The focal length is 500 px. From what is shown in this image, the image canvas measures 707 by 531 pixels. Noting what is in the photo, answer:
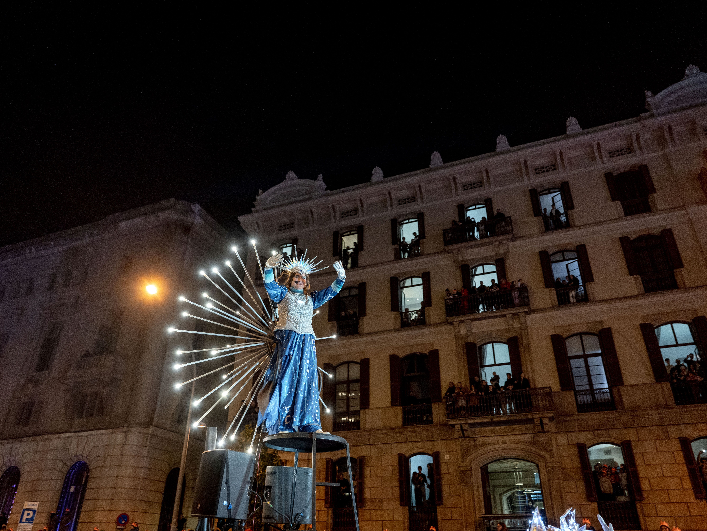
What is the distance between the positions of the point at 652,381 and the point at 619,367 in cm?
114

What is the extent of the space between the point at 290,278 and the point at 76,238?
2911 cm

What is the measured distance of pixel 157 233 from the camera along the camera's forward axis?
29.8 meters

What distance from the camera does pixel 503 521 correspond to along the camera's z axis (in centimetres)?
1742

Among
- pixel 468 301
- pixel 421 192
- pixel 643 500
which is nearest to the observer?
pixel 643 500

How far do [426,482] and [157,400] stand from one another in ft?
45.3

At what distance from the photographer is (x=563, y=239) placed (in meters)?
22.3

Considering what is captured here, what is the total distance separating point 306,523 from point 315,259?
64.8ft

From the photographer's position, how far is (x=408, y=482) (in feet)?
66.5

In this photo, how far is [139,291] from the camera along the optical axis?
28.3 m

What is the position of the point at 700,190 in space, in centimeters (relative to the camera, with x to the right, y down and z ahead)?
(1430, -306, 2081)

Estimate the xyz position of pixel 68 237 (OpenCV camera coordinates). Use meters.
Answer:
(-18.60, -1.83, 32.67)

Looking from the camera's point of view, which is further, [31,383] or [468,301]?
[31,383]

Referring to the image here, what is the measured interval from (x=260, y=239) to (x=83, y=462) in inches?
571

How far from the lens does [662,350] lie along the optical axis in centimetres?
1997

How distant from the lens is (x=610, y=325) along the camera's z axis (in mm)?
19969

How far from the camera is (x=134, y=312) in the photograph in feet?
90.7

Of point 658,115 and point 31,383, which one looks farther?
point 31,383

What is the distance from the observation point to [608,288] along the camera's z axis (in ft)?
67.8

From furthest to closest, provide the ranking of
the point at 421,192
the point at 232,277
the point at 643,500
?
the point at 232,277 > the point at 421,192 > the point at 643,500

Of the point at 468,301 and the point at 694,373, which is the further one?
the point at 468,301

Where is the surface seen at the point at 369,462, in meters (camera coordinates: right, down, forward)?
(0.66, 8.22, 21.05)

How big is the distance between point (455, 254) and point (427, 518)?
11.3m
